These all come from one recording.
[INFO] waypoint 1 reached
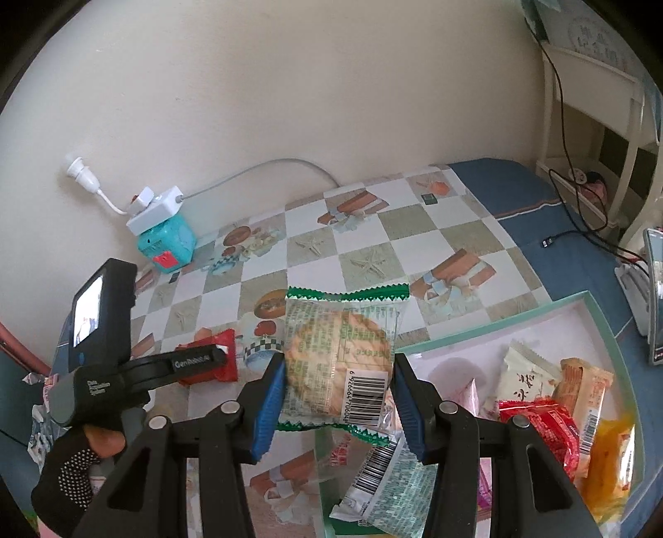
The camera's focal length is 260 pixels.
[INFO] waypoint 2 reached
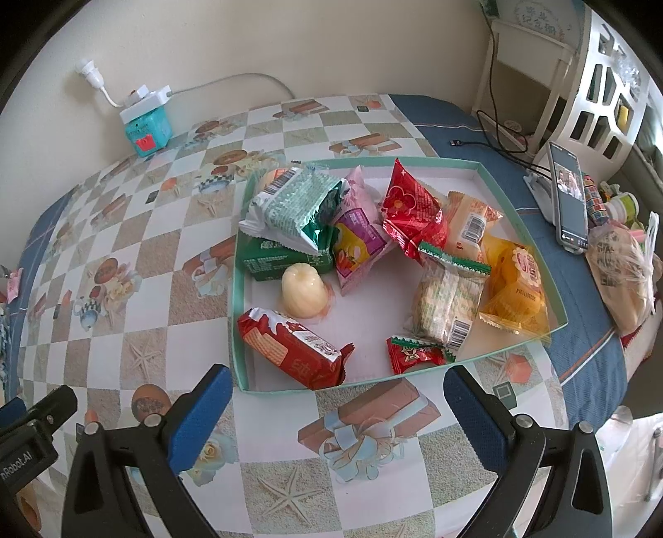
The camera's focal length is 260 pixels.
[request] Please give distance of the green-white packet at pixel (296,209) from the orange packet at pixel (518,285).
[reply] 17.3 cm
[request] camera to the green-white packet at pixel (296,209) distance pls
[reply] About 16.5 cm from the camera.
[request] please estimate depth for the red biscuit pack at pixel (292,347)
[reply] The red biscuit pack at pixel (292,347) sits about 15.1 cm away.
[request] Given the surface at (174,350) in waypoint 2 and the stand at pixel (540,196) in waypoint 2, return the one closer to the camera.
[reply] The surface at (174,350) in waypoint 2, by the look of it.
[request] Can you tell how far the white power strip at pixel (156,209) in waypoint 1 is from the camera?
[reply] Depth: 29.9 cm.
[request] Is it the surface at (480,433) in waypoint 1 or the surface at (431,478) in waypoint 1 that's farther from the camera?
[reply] Probably the surface at (431,478) in waypoint 1.
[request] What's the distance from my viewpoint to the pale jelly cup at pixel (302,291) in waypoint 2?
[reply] Somewhere near 17.9 cm.
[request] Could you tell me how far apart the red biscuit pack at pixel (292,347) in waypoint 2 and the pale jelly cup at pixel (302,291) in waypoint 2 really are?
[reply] That's roughly 4.4 cm.
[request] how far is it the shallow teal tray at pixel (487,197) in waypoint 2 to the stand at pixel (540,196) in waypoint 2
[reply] Looks like 13.2 cm.
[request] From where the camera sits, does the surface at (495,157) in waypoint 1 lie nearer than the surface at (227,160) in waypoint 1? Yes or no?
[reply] No
